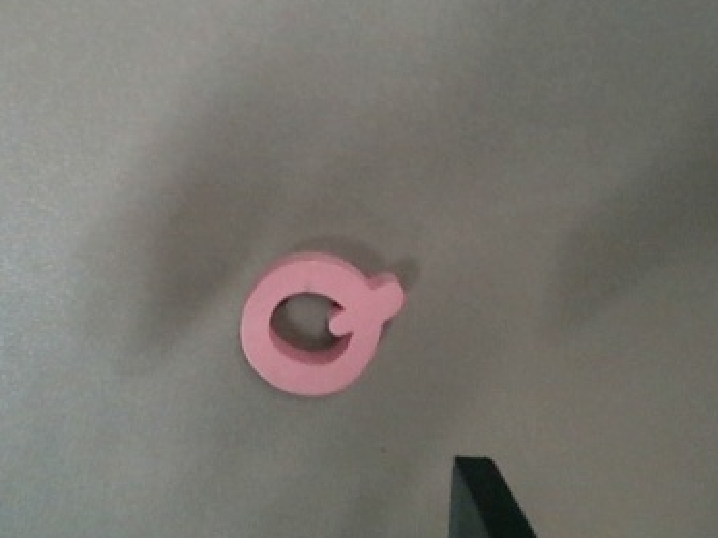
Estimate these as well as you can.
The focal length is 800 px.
> Estimate the distance between the camera and the pink q-like letter seen at column 313, row 325.
(A) 9.9 centimeters
(B) 5.1 centimeters
(C) 19.4 centimeters
C
> Checking: how far is the surface at column 255, row 125 from the pink q-like letter seen at column 313, row 325?
(A) 2.5 centimeters
(B) 5.0 centimeters
B
> What's the depth of the surface at column 255, row 125 in this frame?
(A) 37.8 centimeters
(B) 8.5 centimeters
(C) 17.9 centimeters
C
> What's the depth to the surface at column 580, row 332?
(A) 9.1 centimeters
(B) 19.9 centimeters
B
